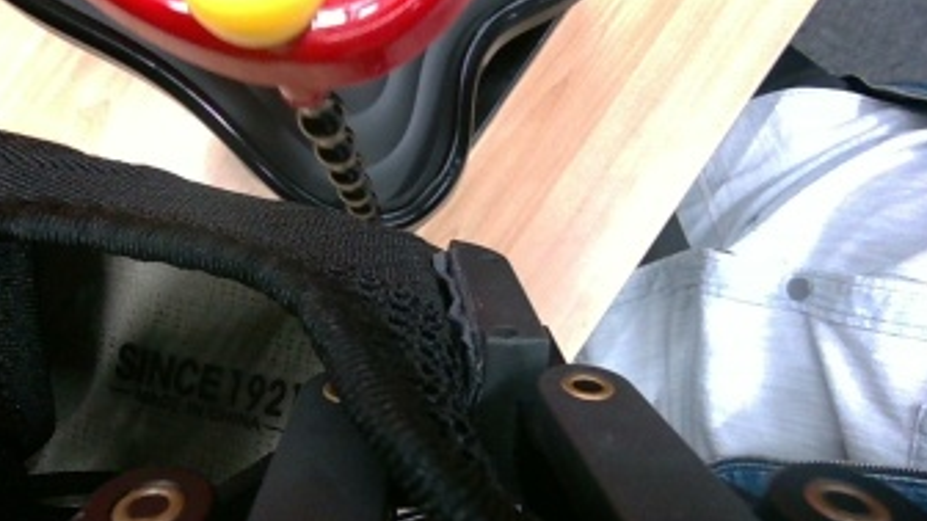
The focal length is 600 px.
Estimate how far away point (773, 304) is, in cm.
42.4
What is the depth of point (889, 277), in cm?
37.6
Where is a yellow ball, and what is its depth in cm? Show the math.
Location: (255, 9)
Edge pixels: (191, 12), (315, 12)
Apparent size = 315 - 191 = 124 px
True size: about 2.3 cm
Depth = focal length * true size / apparent size = 600 * 2.3 / 124 = 11.1 cm
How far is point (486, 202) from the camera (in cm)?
45.0
